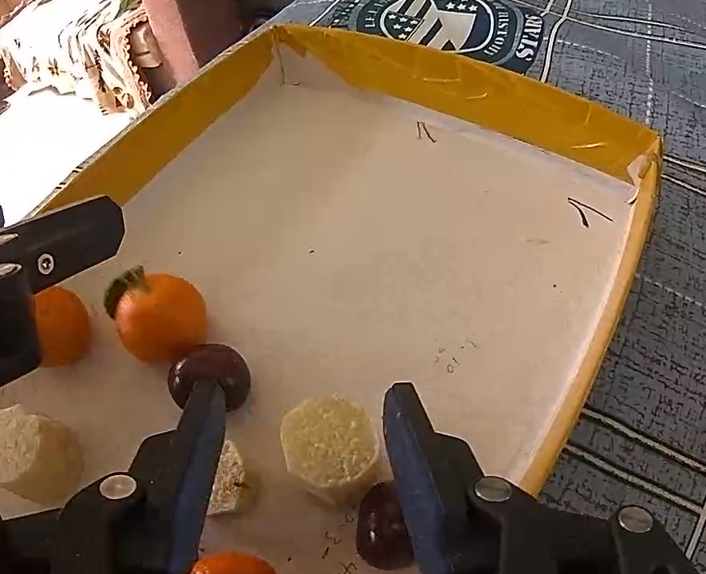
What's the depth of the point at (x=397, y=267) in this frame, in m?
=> 0.205 m
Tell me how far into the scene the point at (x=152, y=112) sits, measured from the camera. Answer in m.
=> 0.227 m
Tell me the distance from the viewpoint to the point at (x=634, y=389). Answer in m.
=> 0.164 m
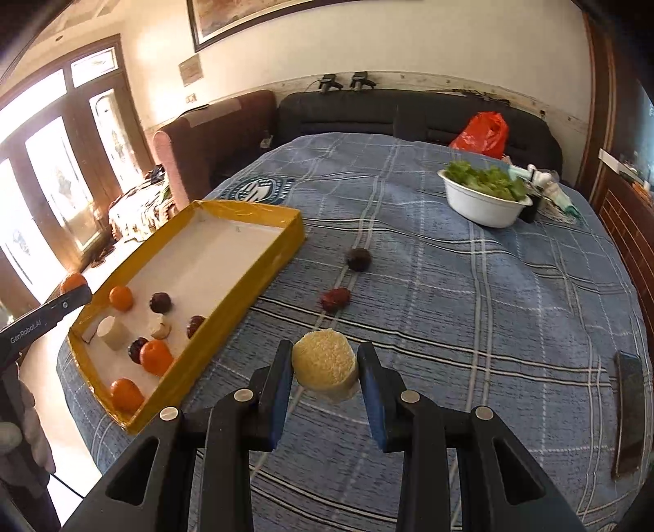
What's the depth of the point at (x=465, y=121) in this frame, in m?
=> 1.019 m
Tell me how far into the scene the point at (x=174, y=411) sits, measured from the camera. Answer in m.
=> 0.064 m
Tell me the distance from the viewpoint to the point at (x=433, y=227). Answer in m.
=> 0.318 m
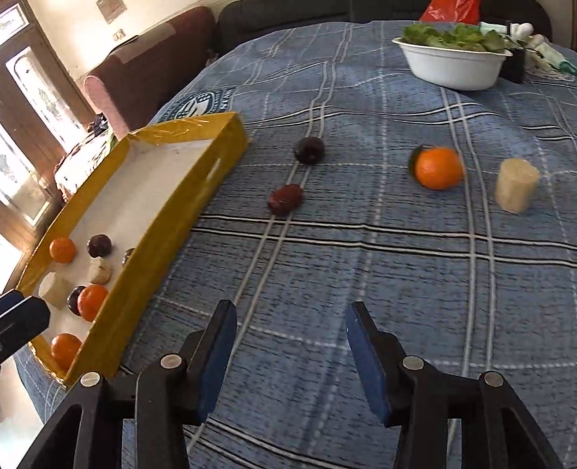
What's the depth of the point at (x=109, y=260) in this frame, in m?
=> 0.263 m
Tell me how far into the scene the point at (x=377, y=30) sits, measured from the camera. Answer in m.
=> 0.450 m
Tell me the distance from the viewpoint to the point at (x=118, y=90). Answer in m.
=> 1.061 m
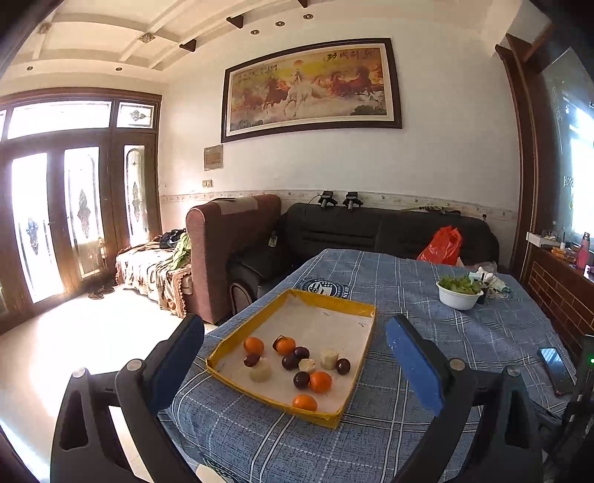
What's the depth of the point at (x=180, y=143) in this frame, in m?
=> 2.597 m
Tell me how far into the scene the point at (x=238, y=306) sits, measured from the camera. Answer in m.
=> 1.664 m
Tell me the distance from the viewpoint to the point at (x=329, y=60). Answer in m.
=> 1.619 m
